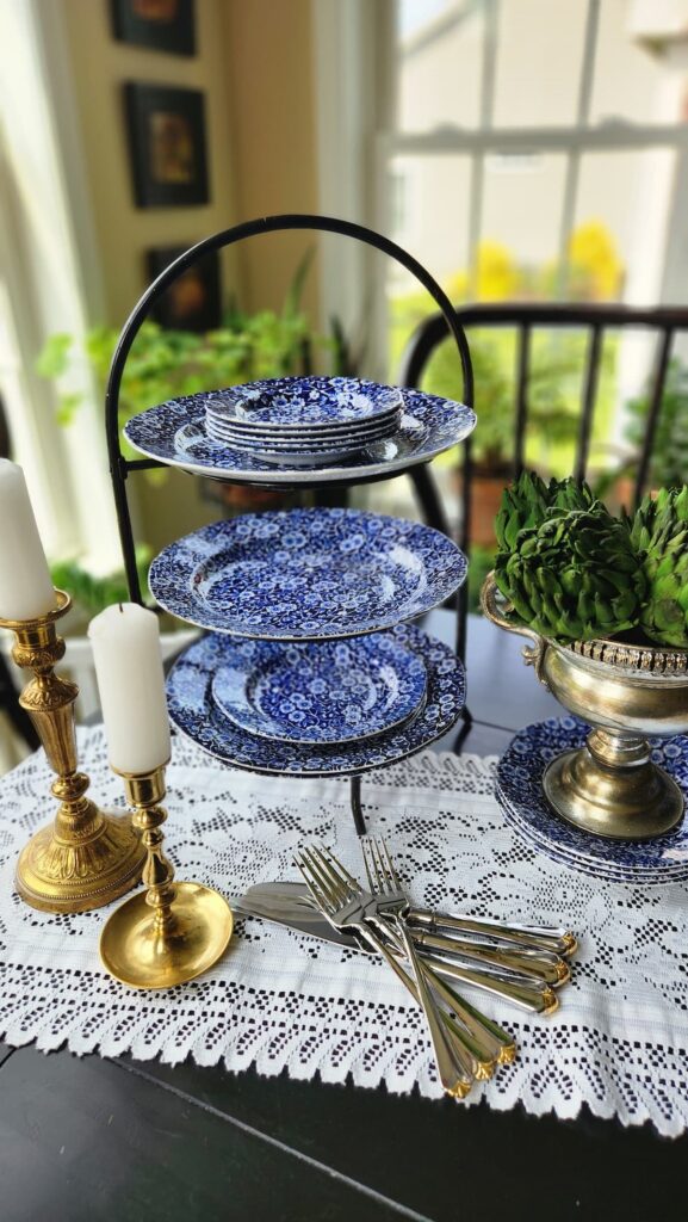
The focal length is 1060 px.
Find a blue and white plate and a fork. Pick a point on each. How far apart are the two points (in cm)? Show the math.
Blue and white plate: pixel (237, 466), depth ~ 73.5 cm
Fork: pixel (353, 918), depth ~ 72.8 cm
Difference across the image ~ 32.0 cm
Depth difference = 73.5 - 72.8 = 0.7 cm
Distance = sqrt(difference across the image**2 + depth difference**2) = sqrt(32.0**2 + 0.7**2) = 32.0 cm
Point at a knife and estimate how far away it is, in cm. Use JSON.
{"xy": [450, 924], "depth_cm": 72.0}
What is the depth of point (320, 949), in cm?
72.5
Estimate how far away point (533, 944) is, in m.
0.71
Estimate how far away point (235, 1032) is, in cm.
67.0
